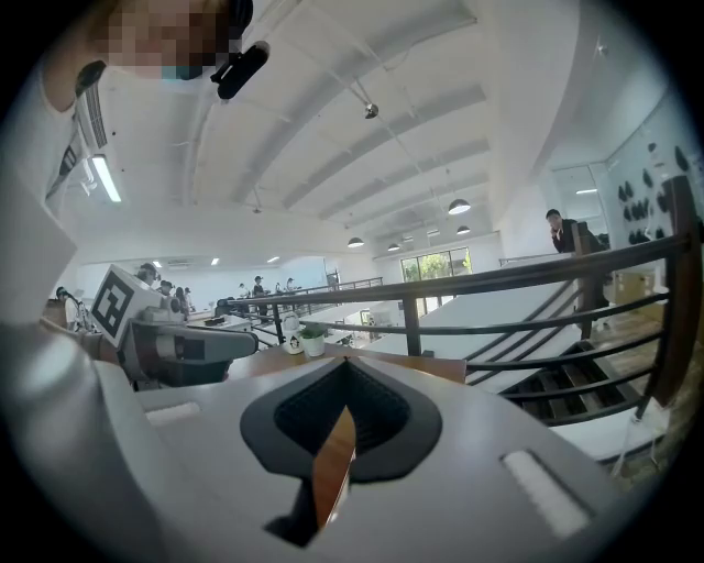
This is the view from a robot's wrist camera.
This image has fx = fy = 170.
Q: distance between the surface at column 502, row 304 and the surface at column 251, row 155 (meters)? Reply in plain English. About 4.48 metres apart.
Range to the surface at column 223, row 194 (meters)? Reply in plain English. I'd say 3.22 metres.
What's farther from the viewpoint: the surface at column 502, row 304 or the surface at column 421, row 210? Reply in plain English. The surface at column 421, row 210 is deeper.
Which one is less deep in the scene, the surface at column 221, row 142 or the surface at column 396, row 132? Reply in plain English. The surface at column 221, row 142 is closest.
